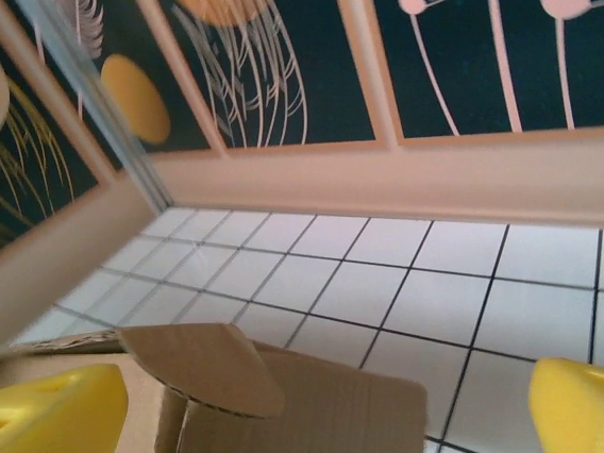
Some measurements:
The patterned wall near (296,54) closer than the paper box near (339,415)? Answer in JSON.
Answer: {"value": false}
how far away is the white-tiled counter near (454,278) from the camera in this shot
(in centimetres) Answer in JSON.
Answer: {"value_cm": 48.9}
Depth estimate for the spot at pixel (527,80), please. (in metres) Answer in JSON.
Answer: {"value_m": 0.447}
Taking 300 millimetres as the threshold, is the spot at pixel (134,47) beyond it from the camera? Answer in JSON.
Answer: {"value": true}
